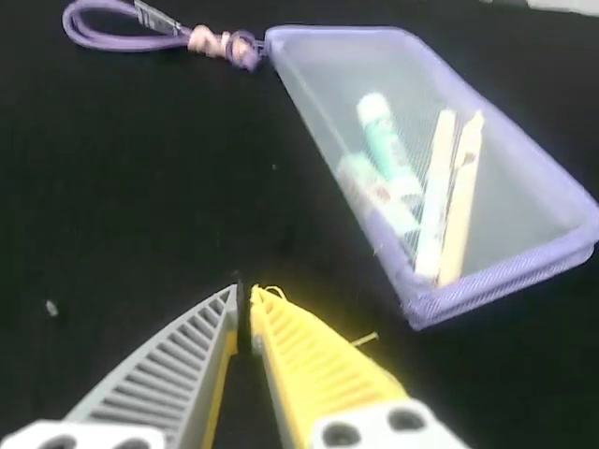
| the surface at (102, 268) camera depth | 21.2 cm |
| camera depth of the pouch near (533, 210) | 25.9 cm |
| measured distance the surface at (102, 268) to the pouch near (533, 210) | 24.7 cm |
